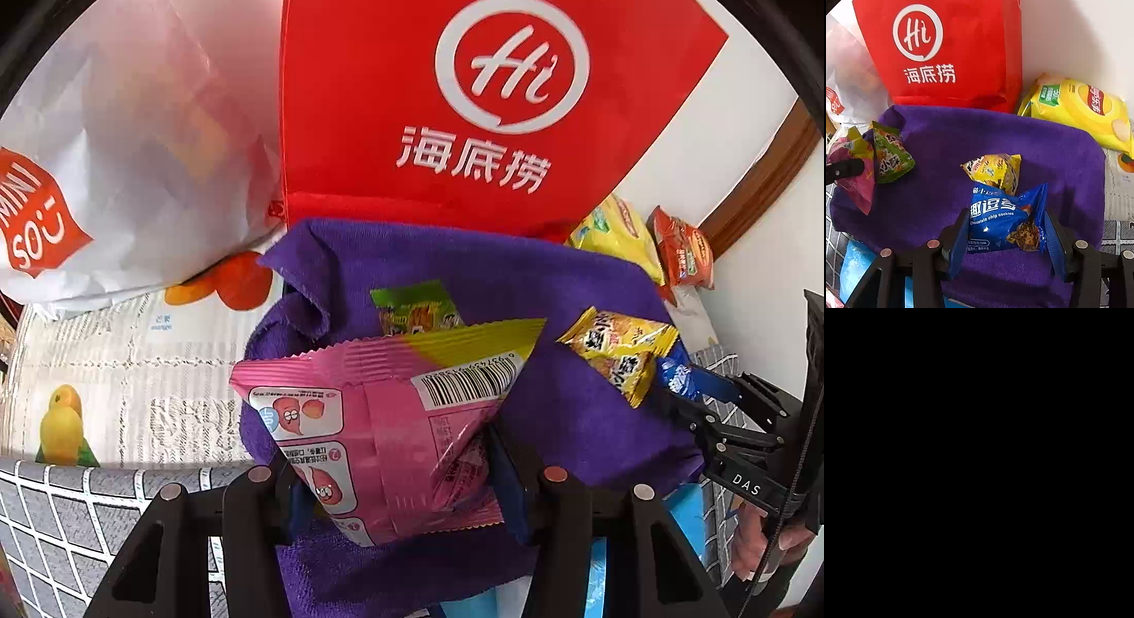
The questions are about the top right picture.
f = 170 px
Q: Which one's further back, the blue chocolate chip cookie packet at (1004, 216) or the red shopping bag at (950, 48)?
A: the red shopping bag
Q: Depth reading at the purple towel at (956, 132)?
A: 0.237 meters
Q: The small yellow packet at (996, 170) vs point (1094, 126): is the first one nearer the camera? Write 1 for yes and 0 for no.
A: 1
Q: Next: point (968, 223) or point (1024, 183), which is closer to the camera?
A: point (968, 223)
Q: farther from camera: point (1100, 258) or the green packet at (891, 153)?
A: the green packet at (891, 153)
